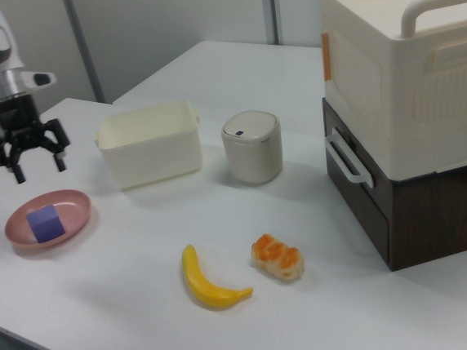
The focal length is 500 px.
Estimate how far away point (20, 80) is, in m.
0.955
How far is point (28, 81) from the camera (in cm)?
96.9
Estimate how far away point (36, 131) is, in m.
0.982
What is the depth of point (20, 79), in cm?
95.6
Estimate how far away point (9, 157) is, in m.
0.997
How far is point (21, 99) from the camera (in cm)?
96.0
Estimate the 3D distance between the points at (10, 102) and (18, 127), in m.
0.058
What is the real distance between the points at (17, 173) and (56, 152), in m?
0.097
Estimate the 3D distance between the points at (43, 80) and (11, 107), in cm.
8.4
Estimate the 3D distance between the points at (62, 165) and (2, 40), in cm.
25.9
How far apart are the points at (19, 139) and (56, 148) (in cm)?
7.4
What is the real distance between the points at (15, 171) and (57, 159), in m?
0.092
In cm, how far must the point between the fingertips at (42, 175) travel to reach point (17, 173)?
4.7
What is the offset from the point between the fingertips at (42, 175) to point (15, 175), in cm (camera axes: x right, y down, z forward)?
-4.9, 0.0, -0.8
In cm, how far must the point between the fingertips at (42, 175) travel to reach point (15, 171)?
5.0
